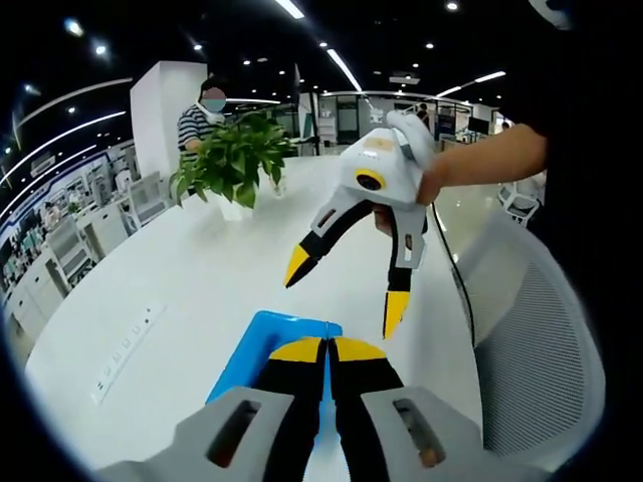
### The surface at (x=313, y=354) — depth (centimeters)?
I'd say 9.0 cm.

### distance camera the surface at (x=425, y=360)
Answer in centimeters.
About 24.0 cm from the camera.

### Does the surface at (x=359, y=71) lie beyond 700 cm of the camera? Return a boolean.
False

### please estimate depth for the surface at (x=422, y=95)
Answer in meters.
Looks like 4.560 m.

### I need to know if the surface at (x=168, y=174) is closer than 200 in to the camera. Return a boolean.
True

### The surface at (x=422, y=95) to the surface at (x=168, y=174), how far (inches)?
Roughly 251.0 in.

